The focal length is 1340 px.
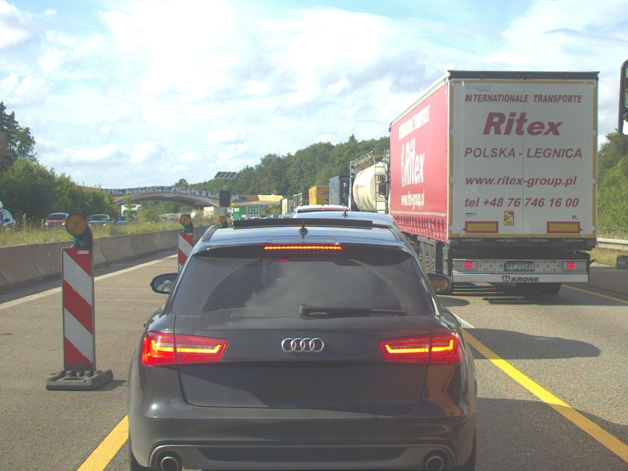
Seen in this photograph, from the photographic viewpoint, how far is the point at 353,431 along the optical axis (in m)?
6.34

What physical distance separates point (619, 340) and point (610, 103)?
6.88 meters

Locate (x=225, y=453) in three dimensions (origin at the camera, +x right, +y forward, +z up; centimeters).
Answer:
(-42, 639, -103)

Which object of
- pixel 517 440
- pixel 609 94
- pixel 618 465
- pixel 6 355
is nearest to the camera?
pixel 618 465

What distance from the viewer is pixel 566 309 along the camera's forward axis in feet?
71.3

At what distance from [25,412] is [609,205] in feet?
47.0

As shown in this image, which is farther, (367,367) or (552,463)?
(552,463)

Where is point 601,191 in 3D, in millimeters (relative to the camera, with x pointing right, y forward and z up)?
(4835, 22581, 735)

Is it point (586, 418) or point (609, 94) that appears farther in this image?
point (609, 94)

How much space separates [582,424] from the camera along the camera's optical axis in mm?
9849

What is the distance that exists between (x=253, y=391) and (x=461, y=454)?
41.5 inches

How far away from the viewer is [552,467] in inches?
322

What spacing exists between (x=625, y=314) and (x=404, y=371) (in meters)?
14.7

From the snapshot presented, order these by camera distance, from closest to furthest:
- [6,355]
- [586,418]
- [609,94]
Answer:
[586,418] → [6,355] → [609,94]

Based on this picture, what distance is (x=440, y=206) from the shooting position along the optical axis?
2589cm

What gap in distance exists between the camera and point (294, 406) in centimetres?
634

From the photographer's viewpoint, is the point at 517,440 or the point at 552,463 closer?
the point at 552,463

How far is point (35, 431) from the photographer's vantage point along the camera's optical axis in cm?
942

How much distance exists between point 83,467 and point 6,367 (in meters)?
5.35

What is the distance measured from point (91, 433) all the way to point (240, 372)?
3.19 metres

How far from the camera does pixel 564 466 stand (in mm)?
8179

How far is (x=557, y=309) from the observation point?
21.8 m

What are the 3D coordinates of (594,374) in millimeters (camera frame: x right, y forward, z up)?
(2715, 13021, -1337)
